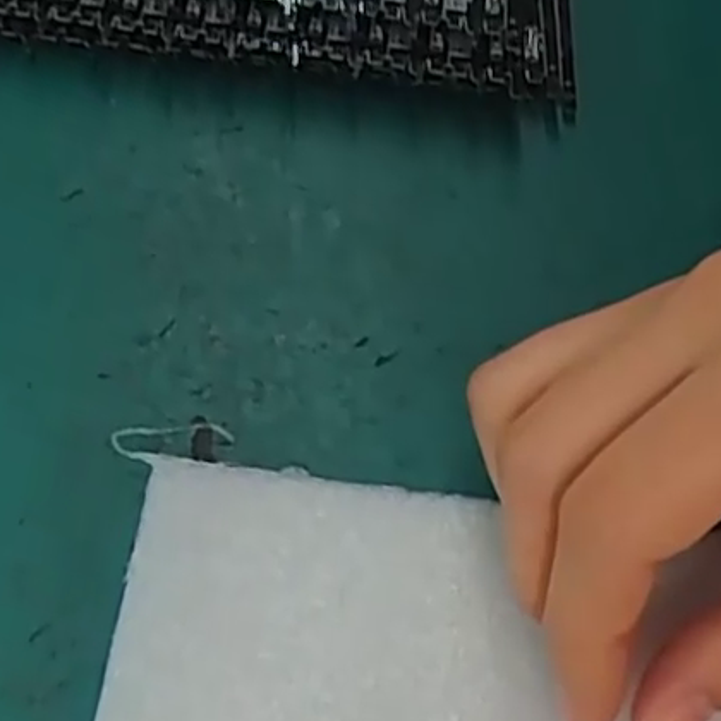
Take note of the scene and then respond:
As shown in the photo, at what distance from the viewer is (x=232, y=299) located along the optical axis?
0.234m

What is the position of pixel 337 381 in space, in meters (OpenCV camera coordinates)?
(-0.005, 0.005, 0.227)

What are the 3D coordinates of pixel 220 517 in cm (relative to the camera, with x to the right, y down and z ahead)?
(-2.7, 3.0, 20.0)

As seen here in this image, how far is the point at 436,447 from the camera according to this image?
8.70 inches

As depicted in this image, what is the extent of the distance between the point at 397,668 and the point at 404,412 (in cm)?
5.6

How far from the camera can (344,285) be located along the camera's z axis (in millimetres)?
240

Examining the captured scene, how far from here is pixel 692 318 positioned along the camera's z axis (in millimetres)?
169

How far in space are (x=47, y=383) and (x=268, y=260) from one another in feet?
0.187

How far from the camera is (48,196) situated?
0.792 feet

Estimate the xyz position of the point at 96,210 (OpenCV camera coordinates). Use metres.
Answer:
(-0.062, -0.036, 0.241)

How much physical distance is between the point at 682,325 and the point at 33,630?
0.131 metres

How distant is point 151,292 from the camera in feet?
0.763

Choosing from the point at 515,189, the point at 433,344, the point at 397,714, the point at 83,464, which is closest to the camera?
the point at 397,714

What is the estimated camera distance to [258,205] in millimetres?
248

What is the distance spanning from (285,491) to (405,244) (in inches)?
2.91

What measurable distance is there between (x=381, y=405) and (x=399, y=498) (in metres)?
0.026

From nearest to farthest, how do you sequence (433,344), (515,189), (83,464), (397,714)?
(397,714) < (83,464) < (433,344) < (515,189)

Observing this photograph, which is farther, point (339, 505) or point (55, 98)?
point (55, 98)

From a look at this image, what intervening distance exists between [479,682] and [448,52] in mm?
152

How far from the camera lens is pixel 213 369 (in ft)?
0.738

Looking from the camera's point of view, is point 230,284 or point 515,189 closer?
point 230,284

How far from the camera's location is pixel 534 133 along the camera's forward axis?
267mm

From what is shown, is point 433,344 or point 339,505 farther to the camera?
point 433,344
